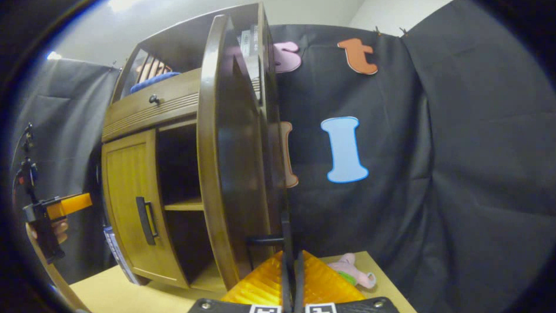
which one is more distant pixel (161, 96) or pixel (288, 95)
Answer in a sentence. Pixel (288, 95) is the more distant one.
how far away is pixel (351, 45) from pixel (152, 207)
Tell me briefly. Best guess: 123.5 cm.
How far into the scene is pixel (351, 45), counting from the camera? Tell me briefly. Roughly 85.5 cm.
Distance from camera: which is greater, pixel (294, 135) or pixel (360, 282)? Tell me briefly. Pixel (294, 135).
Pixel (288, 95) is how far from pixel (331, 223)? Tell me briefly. Somewhere around 69.6 cm.
